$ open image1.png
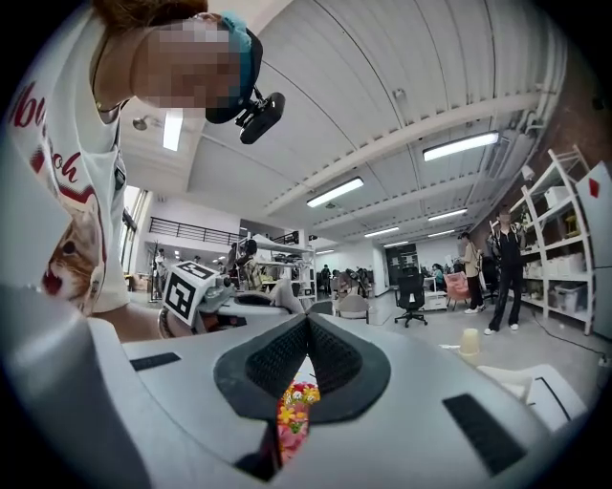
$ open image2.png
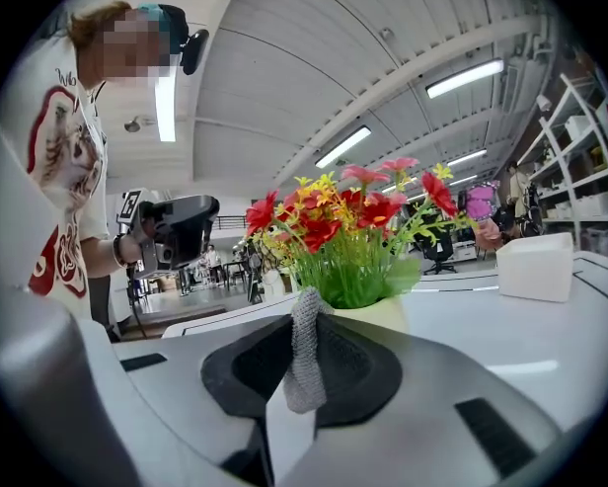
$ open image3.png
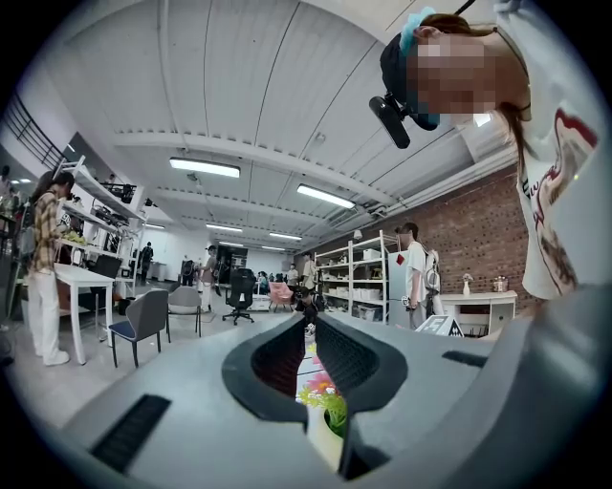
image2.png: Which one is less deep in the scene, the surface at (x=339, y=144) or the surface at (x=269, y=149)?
The surface at (x=339, y=144)
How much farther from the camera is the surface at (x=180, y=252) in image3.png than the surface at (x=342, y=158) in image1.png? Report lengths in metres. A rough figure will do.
2.0 metres
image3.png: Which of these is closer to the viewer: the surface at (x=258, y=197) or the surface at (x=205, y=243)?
The surface at (x=258, y=197)
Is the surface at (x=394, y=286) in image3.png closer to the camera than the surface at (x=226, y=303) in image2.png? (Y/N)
Y
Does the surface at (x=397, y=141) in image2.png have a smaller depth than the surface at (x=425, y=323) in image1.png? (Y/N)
N
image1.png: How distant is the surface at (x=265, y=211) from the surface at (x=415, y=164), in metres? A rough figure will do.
3.6 metres
